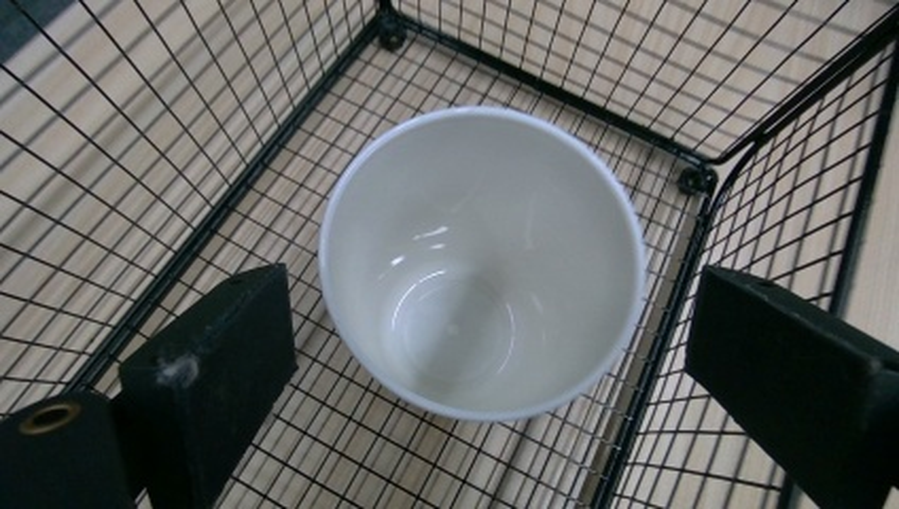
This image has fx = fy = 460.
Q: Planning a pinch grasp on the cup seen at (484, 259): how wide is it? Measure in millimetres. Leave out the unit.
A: 70
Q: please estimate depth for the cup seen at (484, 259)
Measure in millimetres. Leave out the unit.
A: 190
